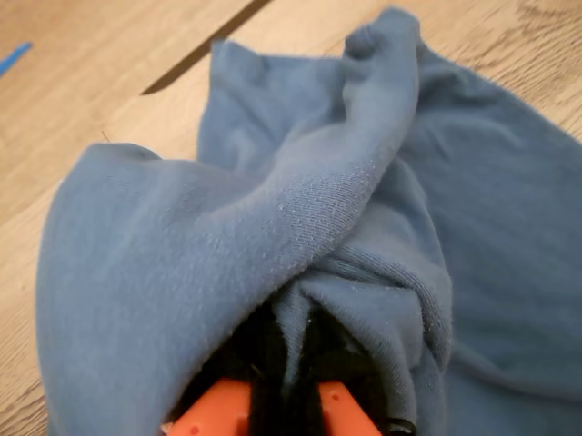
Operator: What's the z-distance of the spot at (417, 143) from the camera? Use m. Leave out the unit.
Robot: 0.202
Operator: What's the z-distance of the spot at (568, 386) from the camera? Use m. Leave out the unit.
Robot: 0.157
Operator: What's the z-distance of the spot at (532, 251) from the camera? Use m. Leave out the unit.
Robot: 0.180
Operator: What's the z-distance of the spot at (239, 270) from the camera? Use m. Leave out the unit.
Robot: 0.099
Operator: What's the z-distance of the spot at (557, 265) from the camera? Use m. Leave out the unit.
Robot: 0.174
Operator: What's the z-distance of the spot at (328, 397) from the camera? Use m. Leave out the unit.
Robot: 0.077
